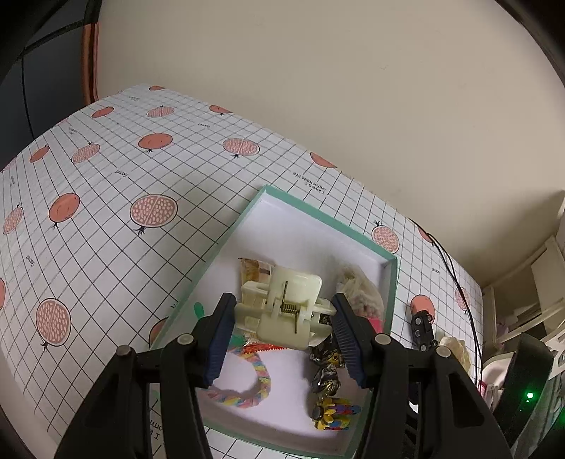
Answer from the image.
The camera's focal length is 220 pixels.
1. Need depth of the teal-rimmed white box at pixel <318, 219> from the camera. Report lengths in centimetres.
30.8 centimetres
2. the depth at pixel <338, 200> (centimetres)?
38.3 centimetres
3. At what distance from the camera does pixel <316, 214> appear (centimetres)?
30.5 centimetres
4. Out of pixel <177, 165> and pixel <283, 412>, which is closer in?
pixel <283, 412>
5. pixel <262, 117> or pixel <170, 329> nearer to camera
pixel <170, 329>
6. In this picture, how far from the camera is pixel <293, 141> (centimetres)?
45.0 centimetres
7. Straight-line distance, pixel <283, 412> to the teal-rimmed white box at pixel <318, 219> (centimetres)?
25.3 centimetres
